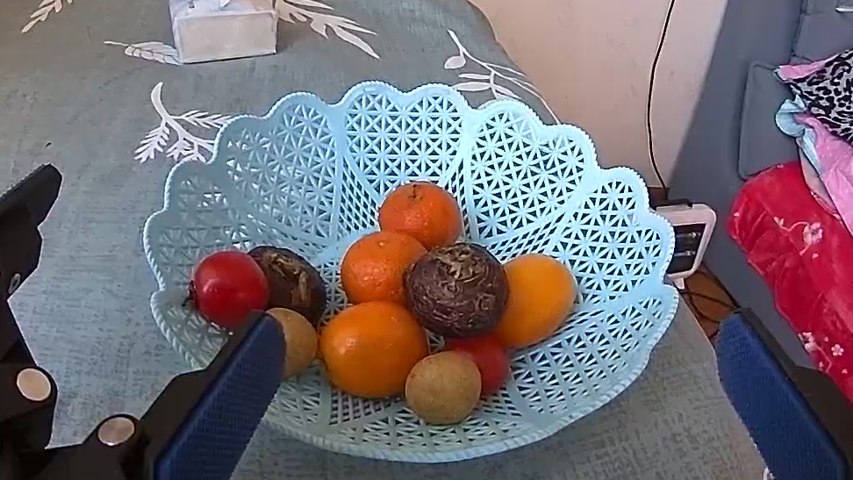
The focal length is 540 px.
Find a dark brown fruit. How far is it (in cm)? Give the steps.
Location: (455, 289)
Endpoints: (408, 300), (506, 281)
Size in pixels = √((506 - 408)² + (300 - 281)²) = 100 px
True size ≈ 3.7 cm
Distance from the camera = focal length · true size / size in pixels = 540 · 3.7 / 100 = 20.0 cm
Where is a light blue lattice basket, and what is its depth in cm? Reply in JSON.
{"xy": [299, 178], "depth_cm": 26.8}
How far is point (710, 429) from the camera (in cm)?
19.1
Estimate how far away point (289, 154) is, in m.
0.266
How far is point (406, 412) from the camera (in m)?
0.187
